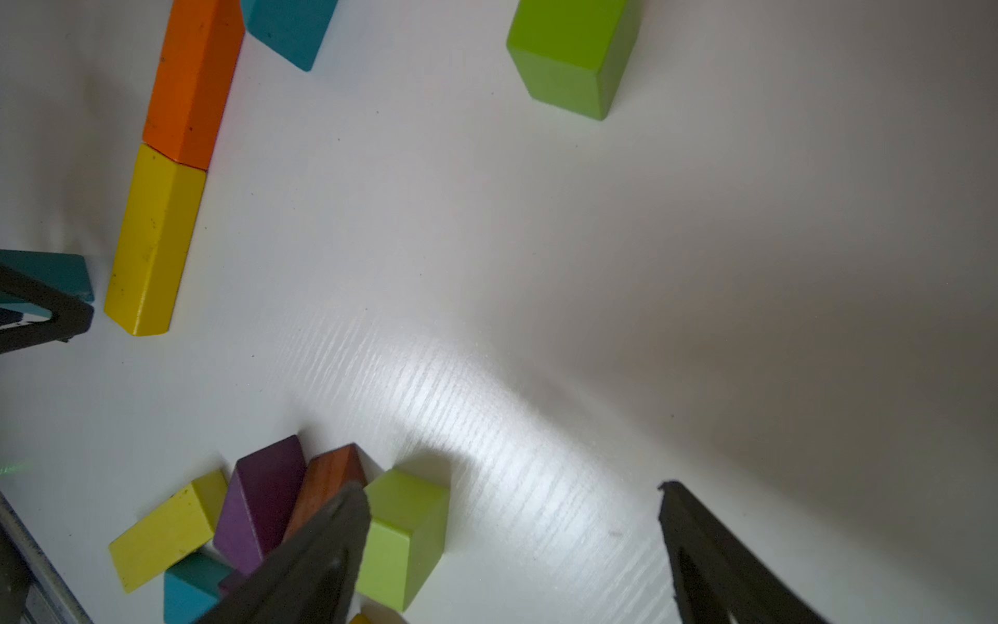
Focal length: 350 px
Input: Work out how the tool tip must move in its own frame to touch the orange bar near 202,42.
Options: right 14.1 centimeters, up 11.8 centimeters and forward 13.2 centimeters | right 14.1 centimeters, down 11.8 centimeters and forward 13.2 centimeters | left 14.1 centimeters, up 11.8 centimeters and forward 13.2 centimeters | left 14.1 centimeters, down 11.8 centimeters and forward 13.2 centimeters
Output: left 14.1 centimeters, up 11.8 centimeters and forward 13.2 centimeters
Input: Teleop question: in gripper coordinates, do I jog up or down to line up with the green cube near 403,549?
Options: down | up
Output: down
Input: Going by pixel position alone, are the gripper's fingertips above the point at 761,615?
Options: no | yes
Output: yes
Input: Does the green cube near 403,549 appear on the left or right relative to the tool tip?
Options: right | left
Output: left
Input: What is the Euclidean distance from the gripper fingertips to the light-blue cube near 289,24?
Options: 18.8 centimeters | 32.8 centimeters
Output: 18.8 centimeters
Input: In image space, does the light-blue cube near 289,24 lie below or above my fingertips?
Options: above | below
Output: above
